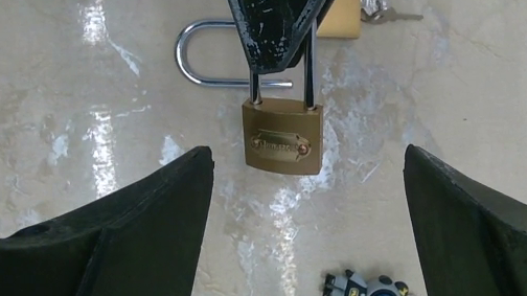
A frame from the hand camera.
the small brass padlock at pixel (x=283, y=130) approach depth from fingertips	0.7 centimeters
